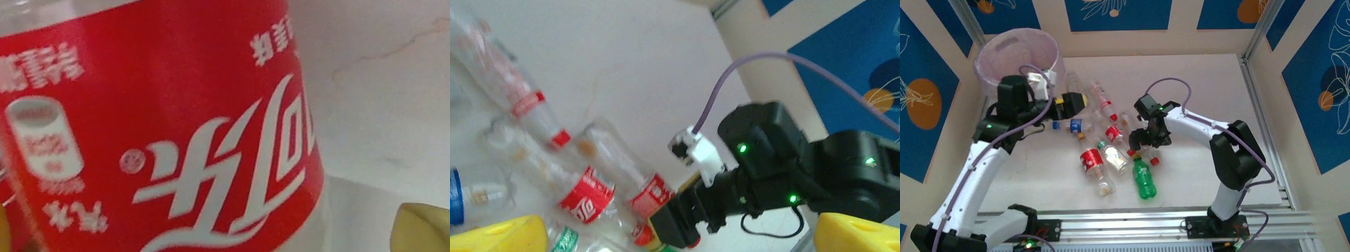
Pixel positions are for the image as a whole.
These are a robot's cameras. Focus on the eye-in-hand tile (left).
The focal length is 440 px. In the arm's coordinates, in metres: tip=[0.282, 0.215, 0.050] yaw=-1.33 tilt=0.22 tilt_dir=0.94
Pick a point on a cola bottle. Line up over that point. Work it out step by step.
Cola bottle: at (175, 170)
Where the gripper would land: (200, 225)
Error right in the image ≈ 0.000 m
Error up in the image ≈ 0.028 m
Image right, in the arm's axes = (cos(yaw), sin(yaw)) = (cos(-1.33), sin(-1.33)) = (0.238, -0.971)
Image up, in the arm's axes = (-sin(yaw), cos(yaw)) = (0.971, 0.238)
Move = error right · image right + error up · image up = 0.000 · (0.238, -0.971) + 0.028 · (0.971, 0.238) = (0.027, 0.007) m
Goal = tip + move = (0.282, 0.215) + (0.027, 0.007) = (0.309, 0.222) m
Length of the move = √(0.027² + 0.007²) = 0.028 m
Lined up before the move (within 0.02 m)? 0.028 ≥ 0.02, so no
